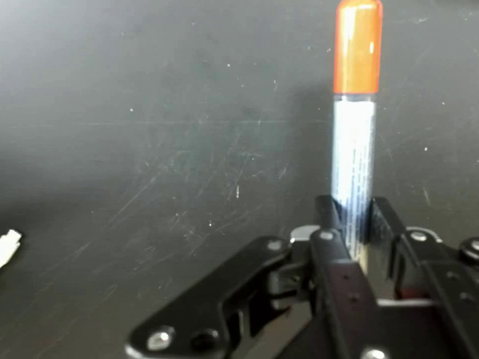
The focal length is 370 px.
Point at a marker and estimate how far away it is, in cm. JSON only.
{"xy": [358, 130], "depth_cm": 15.5}
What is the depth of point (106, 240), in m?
0.245
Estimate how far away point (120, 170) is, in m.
0.233
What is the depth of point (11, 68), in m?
0.213
